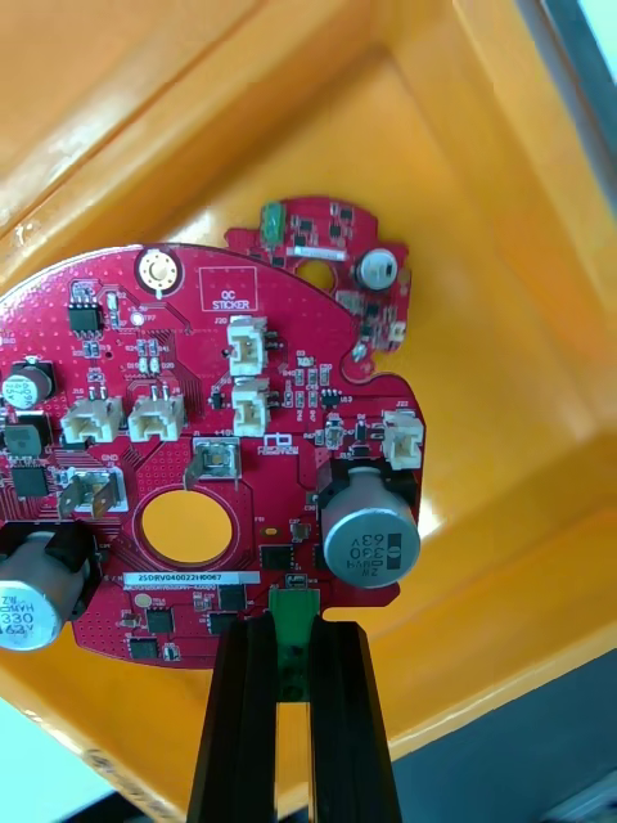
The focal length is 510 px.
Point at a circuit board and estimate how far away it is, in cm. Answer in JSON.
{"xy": [375, 280], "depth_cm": 22.1}
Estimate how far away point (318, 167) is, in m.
0.23
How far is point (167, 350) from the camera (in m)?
0.10
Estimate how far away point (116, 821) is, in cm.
36.7
